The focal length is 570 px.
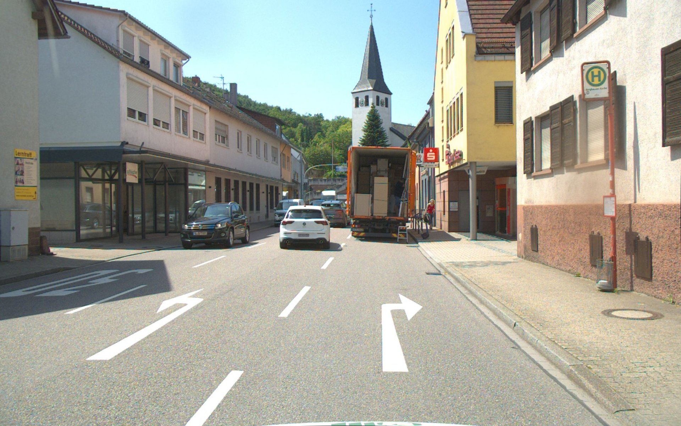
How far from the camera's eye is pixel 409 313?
27.6 feet

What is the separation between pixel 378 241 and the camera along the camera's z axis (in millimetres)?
24319

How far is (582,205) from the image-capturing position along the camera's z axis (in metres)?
11.7

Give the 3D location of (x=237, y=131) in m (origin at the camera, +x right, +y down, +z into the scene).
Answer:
(-7.33, -4.99, 38.51)

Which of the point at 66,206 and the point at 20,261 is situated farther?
the point at 66,206

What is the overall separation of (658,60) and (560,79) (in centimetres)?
419

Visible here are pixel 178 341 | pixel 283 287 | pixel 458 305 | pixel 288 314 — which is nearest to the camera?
pixel 178 341

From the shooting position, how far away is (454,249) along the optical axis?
1983cm

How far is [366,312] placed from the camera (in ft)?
27.7

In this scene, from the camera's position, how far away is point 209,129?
3256cm

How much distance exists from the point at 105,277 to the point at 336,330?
26.4ft

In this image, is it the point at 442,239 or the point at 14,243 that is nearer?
the point at 14,243

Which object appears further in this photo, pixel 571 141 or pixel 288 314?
pixel 571 141

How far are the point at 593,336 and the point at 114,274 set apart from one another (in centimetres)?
1107

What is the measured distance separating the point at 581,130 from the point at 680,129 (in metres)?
3.78

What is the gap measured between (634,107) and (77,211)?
802 inches

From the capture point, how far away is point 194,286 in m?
11.0

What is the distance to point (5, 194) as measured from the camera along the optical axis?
16.0 metres

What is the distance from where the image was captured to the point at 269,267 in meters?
14.0

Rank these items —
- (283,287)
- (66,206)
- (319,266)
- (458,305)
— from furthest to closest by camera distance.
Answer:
(66,206)
(319,266)
(283,287)
(458,305)

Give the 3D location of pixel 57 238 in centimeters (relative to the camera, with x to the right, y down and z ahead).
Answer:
(-1142, 109, 2265)

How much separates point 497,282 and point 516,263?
11.5 ft

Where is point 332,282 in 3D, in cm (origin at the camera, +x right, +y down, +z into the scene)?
(-27, 141, 1157)
